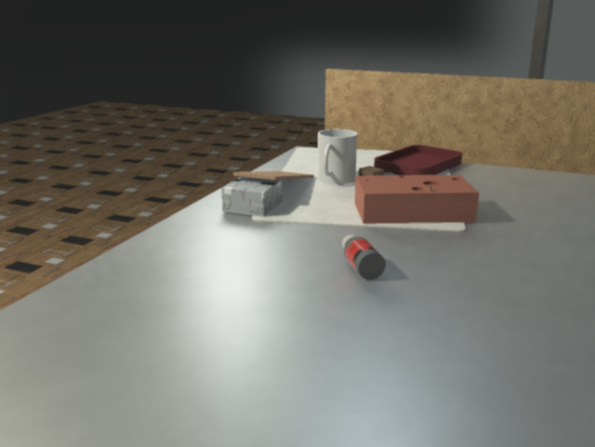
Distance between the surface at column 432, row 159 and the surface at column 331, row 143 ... 34 cm
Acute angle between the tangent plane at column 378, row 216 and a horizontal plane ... 90°
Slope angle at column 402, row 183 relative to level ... 0°
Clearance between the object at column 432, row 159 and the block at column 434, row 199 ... 17 cm
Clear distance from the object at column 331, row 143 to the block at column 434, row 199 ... 12 cm
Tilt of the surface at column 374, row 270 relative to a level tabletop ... 90°
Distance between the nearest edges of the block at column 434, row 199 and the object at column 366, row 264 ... 14 cm
